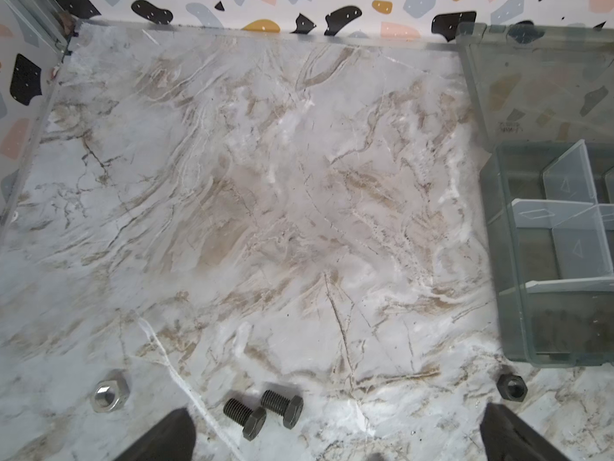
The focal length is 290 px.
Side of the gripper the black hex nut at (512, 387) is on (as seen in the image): right
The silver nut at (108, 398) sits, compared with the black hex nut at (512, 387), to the left in the photo.
